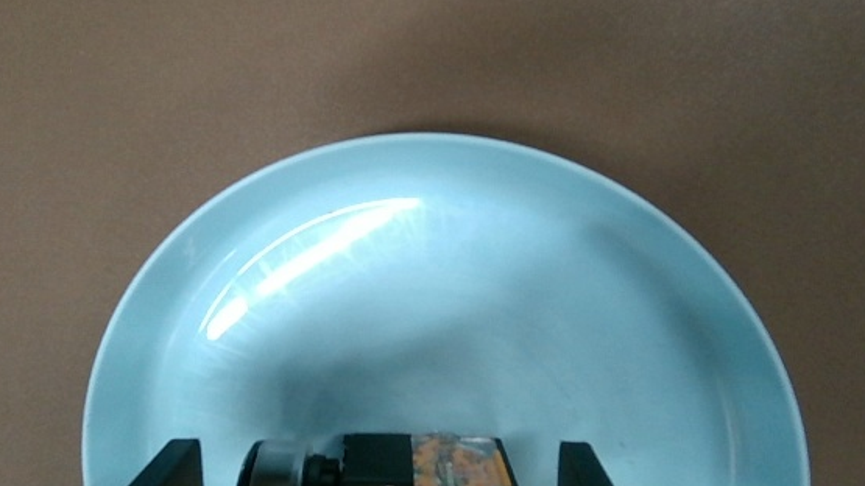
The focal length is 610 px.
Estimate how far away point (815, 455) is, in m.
0.162
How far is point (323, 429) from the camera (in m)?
0.169
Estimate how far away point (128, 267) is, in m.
0.174
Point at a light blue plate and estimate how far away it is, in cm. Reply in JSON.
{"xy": [410, 282], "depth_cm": 15.8}
